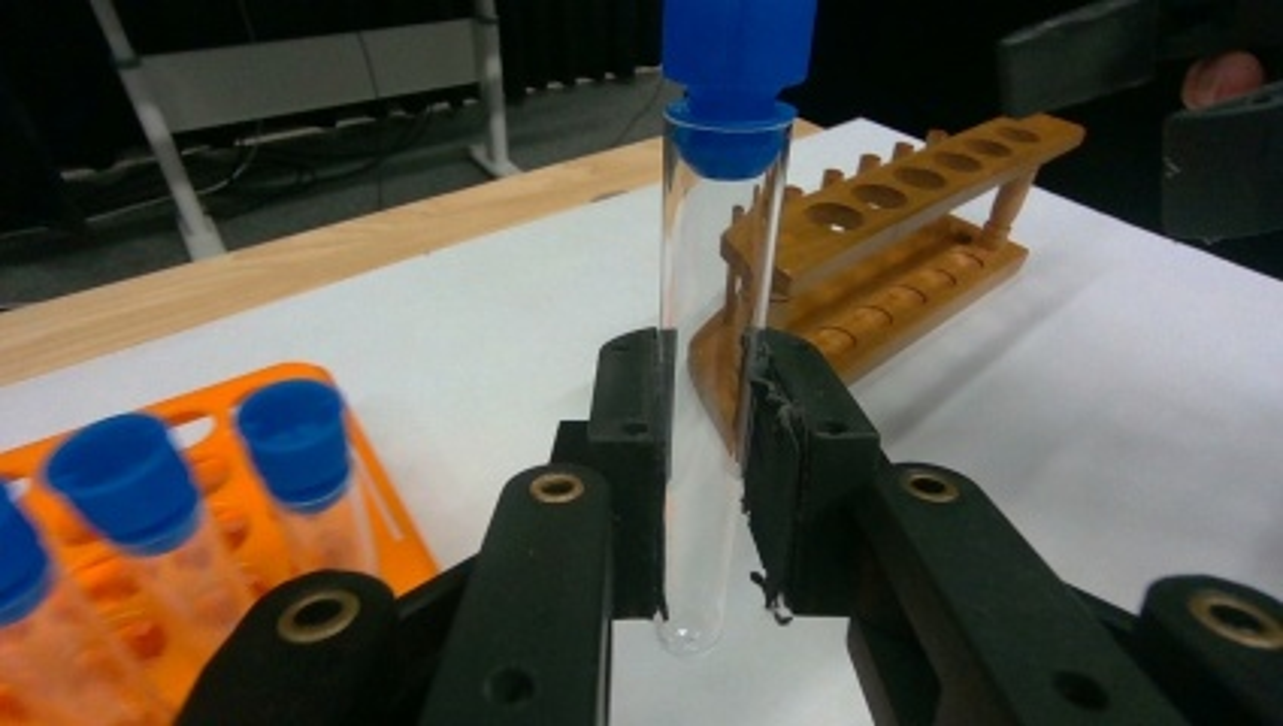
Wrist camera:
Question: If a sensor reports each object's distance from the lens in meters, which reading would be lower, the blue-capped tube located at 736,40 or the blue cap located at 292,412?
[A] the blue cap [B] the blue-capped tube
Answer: [B]

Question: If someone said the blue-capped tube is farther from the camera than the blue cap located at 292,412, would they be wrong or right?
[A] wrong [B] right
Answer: [A]

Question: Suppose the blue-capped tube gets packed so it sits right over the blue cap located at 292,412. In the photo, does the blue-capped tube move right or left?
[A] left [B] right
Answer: [A]

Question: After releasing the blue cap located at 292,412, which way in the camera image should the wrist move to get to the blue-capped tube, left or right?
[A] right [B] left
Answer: [A]

